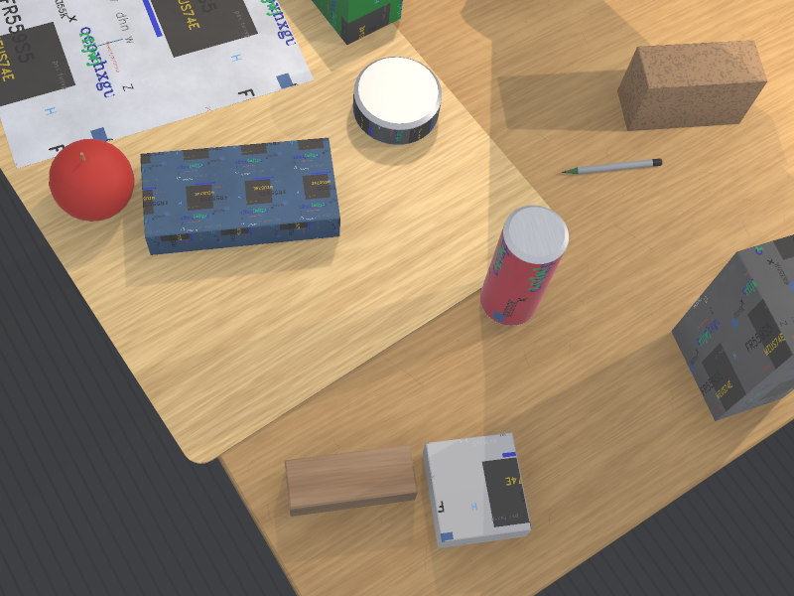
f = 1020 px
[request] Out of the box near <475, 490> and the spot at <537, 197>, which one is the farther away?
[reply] The spot at <537, 197> sits farther back.
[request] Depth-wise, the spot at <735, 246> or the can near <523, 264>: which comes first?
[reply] It looks like the can near <523, 264> is nearer.
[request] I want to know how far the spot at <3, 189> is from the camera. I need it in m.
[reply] Its depth is about 1.837 m.
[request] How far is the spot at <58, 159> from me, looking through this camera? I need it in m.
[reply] Its depth is about 0.889 m.
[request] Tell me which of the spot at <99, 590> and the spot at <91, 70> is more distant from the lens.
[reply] The farther one is the spot at <99, 590>.
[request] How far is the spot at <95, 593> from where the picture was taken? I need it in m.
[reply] The spot at <95, 593> sits about 1.561 m away.
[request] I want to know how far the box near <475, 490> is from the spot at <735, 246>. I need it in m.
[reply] 0.363 m or so.
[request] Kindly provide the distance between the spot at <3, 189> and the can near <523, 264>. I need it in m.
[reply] Best guess: 1.321 m.
